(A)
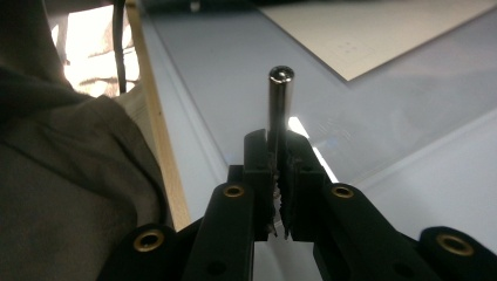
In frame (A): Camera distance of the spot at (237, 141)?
Its depth is about 17.1 cm.
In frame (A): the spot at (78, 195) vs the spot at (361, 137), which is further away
The spot at (78, 195) lies farther out.
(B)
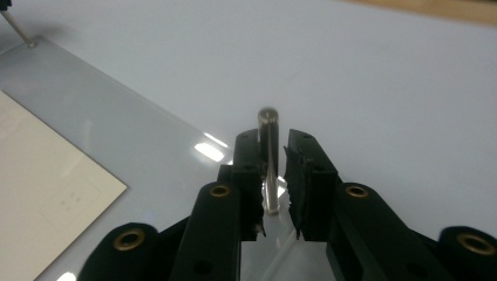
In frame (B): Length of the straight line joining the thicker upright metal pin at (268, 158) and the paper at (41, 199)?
14.2 cm or so.
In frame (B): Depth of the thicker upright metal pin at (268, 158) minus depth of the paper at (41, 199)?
Something like -5.5 cm.
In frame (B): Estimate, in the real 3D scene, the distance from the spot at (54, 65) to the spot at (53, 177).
They're about 14.2 cm apart.
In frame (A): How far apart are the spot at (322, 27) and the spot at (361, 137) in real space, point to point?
That's roughly 11.4 cm.
